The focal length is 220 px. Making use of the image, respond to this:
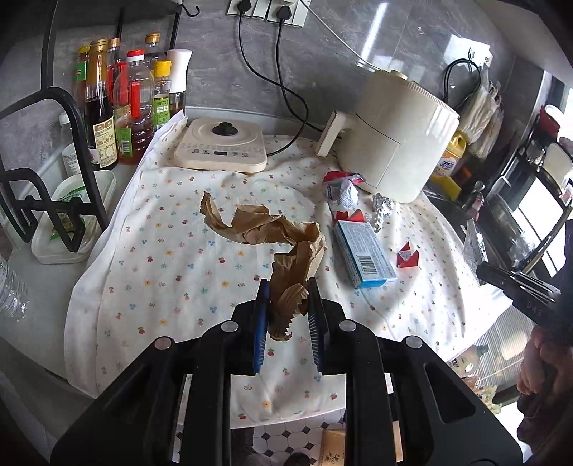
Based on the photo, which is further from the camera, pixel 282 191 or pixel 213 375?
pixel 282 191

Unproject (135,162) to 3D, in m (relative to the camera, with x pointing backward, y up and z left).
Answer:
(-0.328, 0.126, 0.281)

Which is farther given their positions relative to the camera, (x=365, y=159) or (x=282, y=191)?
(x=365, y=159)

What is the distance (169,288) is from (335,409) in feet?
0.69

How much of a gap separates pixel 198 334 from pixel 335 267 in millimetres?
183

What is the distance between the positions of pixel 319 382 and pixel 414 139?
41.3cm

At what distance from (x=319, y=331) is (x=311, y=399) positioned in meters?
0.15

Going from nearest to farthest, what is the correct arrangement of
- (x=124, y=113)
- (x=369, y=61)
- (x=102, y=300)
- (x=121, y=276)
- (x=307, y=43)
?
(x=102, y=300), (x=121, y=276), (x=124, y=113), (x=307, y=43), (x=369, y=61)

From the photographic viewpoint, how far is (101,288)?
16.3 cm

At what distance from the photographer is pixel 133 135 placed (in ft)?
0.97

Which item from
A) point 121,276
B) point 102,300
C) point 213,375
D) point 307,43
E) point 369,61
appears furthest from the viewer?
point 369,61

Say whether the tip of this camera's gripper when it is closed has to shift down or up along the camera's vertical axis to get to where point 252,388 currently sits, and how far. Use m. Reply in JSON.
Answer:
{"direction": "down", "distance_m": 0.107}

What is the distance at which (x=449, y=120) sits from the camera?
0.996ft

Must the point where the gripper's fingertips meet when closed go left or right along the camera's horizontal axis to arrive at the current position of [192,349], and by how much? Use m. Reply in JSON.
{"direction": "left", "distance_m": 0.033}

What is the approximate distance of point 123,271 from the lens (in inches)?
7.61

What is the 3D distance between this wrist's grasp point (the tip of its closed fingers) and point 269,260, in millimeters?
137

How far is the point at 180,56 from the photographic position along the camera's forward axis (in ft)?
0.99

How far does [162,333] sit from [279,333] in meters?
0.14

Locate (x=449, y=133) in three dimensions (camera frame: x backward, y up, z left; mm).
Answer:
(-328, 198, -335)

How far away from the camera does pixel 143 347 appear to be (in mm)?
150

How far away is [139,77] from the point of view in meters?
0.24

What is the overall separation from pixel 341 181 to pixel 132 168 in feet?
1.23

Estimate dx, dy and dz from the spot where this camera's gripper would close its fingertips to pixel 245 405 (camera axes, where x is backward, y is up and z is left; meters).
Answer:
(-0.014, -0.118, 0.035)

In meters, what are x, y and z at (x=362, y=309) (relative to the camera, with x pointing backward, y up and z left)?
(-0.246, -0.098, -0.093)

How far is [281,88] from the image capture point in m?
0.45

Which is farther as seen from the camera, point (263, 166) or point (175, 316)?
point (263, 166)

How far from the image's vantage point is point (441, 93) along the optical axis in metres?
0.47
